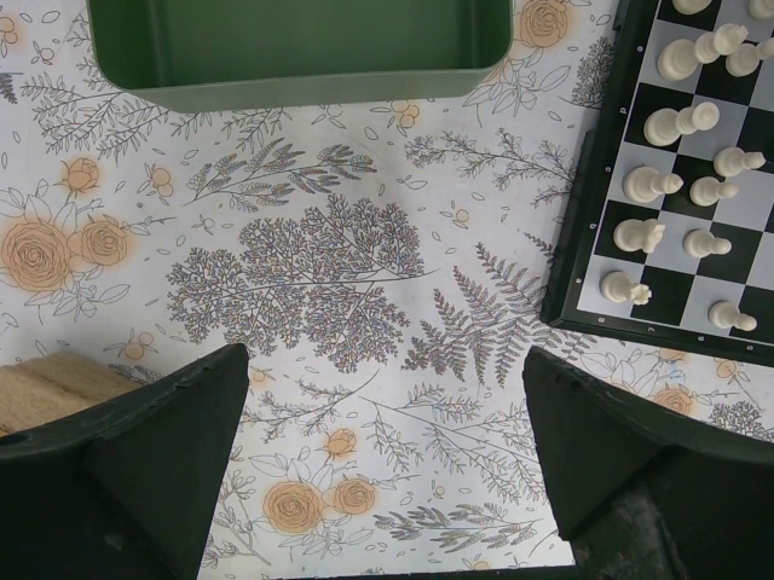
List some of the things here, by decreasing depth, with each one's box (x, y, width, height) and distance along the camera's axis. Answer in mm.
- black and white chessboard: [543, 0, 231, 366]; 273 mm
- white chess piece: [709, 301, 48, 31]; 273 mm
- white chess piece: [600, 272, 52, 34]; 265 mm
- white chess piece: [683, 230, 50, 29]; 261 mm
- white chess piece: [613, 219, 53, 35]; 259 mm
- white chess piece: [689, 176, 51, 31]; 257 mm
- green plastic tray: [88, 0, 425, 112]; 256 mm
- white chess piece: [624, 167, 61, 36]; 253 mm
- white chess piece: [726, 37, 48, 40]; 249 mm
- white chess piece: [643, 103, 77, 44]; 248 mm
- white chess piece: [658, 23, 91, 58]; 242 mm
- beige cloth: [0, 354, 139, 82]; 239 mm

